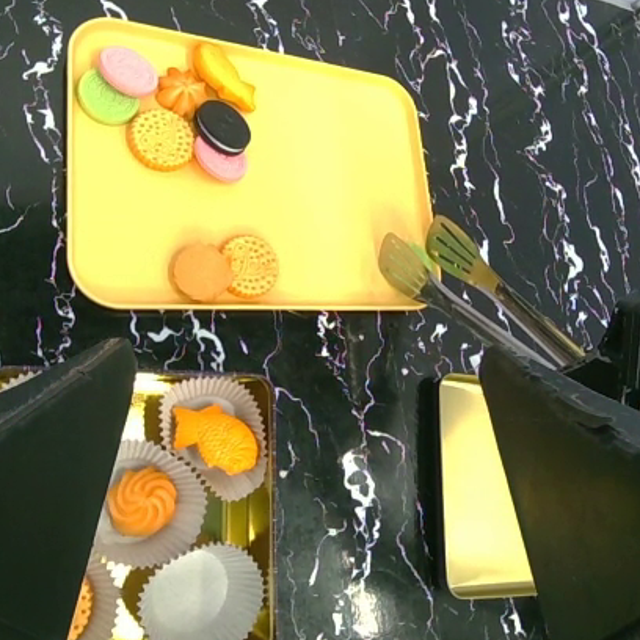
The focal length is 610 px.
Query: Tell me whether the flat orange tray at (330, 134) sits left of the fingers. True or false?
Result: False
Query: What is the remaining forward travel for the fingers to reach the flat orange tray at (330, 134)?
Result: 14.2 in
